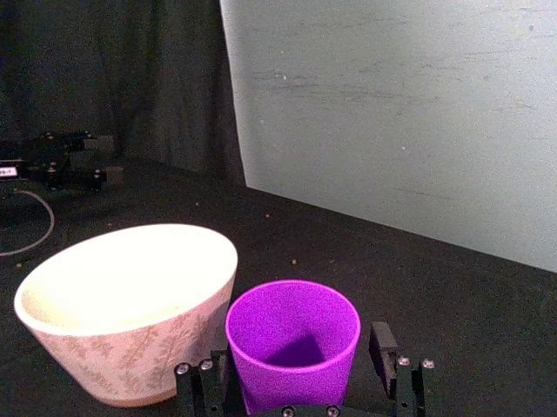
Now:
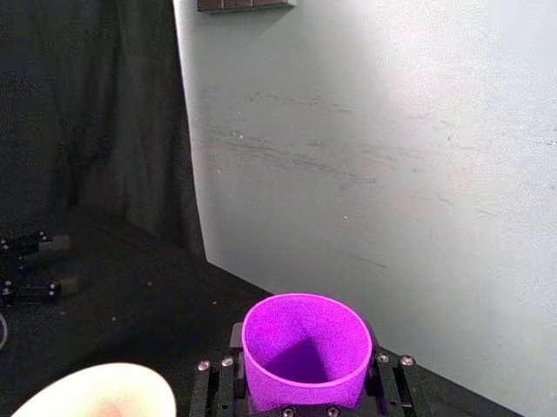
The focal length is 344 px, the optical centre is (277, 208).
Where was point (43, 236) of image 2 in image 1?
[87, 134]
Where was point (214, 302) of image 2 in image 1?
[267, 215]
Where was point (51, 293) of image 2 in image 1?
[96, 176]
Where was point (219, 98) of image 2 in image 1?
[261, 40]
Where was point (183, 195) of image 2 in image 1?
[226, 144]
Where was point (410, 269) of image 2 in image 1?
[482, 198]
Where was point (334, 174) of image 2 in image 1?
[389, 99]
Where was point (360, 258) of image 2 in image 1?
[422, 193]
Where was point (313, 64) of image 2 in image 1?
out of view
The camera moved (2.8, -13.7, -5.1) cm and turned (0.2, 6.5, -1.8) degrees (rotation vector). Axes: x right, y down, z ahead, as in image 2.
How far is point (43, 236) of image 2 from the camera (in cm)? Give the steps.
Match in image 1: (87, 134)
Lens distortion: small
Without the rotation = (87, 134) rotated by (-0.2, -6.5, 1.8) degrees = (35, 123)
Parallax in y = 123 - 236 = -113 px
Pixels from centre = 123 - 208 = -85 px
Depth = (focal length * move down - pixels from centre * move ahead) / parallax = (344 * (-13.7) - (-85) * (-5.1)) / (-113) = (-4712.8 - 433.5) / (-113) = -5146.3 / (-113) = 45.5 cm
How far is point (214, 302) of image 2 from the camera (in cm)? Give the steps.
Match in image 1: (267, 215)
Lens distortion: small
Without the rotation = (267, 215) rotated by (-0.2, -6.5, 1.8) degrees = (227, 215)
Parallax in y = 215 - 302 = -87 px
Pixels from centre = 215 - 208 = 7 px
Depth = (focal length * move down - pixels from centre * move ahead) / parallax = (344 * (-13.7) - 7 * (-5.1)) / (-87) = (-4712.8 - (-35.7)) / (-87) = -4677.1 / (-87) = 53.8 cm
